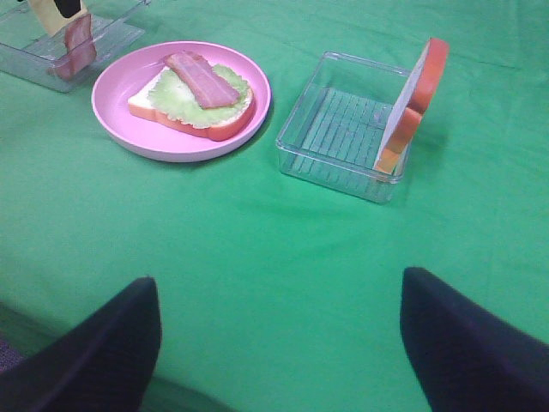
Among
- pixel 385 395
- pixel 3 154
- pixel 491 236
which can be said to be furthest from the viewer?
pixel 3 154

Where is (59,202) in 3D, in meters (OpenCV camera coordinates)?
(-0.213, 0.011, 0.428)

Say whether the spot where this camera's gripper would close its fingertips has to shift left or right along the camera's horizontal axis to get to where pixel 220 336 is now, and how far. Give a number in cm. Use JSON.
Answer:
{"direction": "left", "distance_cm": 4.4}

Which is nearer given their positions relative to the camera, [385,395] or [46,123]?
[385,395]

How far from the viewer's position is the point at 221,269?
38.9 centimetres

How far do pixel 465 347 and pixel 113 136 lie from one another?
438 millimetres

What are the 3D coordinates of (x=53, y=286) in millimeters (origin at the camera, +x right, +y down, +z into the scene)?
(-189, 82, 371)

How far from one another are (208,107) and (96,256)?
0.200 meters

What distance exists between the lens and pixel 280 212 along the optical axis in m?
0.436

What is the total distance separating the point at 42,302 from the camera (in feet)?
1.186

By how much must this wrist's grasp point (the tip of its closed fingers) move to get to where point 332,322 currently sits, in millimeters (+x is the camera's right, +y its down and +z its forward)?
(49, 80, 242)

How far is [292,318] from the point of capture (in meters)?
0.362

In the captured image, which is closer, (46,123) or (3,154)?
(3,154)

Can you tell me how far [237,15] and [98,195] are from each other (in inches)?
15.60

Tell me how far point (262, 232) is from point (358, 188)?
0.111 m

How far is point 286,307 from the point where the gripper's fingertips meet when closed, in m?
0.258

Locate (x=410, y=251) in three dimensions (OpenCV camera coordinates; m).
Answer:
(0.131, 0.058, 0.414)

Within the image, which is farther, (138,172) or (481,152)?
(481,152)

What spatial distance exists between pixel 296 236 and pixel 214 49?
297 millimetres

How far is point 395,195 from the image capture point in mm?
461

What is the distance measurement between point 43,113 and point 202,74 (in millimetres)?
191

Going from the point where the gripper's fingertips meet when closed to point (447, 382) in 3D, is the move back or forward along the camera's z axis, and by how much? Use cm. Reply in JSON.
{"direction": "back", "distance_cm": 2.5}

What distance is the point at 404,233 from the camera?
1.404 ft

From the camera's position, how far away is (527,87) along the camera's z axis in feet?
1.992

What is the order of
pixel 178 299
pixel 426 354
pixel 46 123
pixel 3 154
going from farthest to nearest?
1. pixel 46 123
2. pixel 3 154
3. pixel 178 299
4. pixel 426 354

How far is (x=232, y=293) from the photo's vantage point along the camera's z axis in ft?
1.229

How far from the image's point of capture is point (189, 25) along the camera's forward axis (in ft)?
2.162
